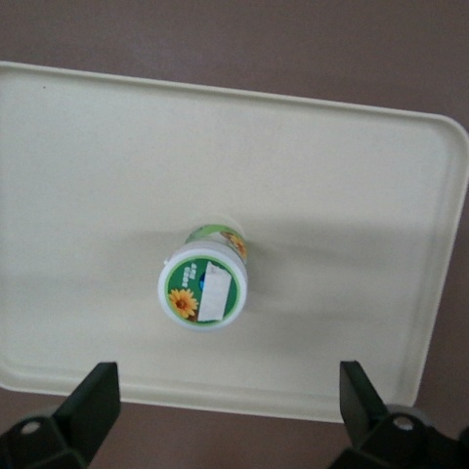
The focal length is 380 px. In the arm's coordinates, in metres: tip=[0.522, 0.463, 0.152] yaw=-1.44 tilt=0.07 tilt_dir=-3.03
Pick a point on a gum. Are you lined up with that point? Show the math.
Gum: pixel (204, 289)
Spot straight below the gripper: (239, 298)
Offset right in the image ≈ -0.020 m
Offset up in the image ≈ 0.007 m
Image right, in the arm's axes = (cos(yaw), sin(yaw)) = (cos(-1.44), sin(-1.44)) = (0.130, -0.991)
Image up, in the arm's axes = (-sin(yaw), cos(yaw)) = (0.991, 0.130)
Move = offset right * image right + offset up * image up = -0.020 * (0.130, -0.991) + 0.007 * (0.991, 0.130) = (0.004, 0.021) m
Target = tip + move = (0.522, 0.463) + (0.004, 0.021) = (0.526, 0.484) m
Length of the move = sqrt(0.004^2 + 0.021^2) = 0.021 m
Lined up (within 0.02 m)? 0.021 >= 0.02, so no
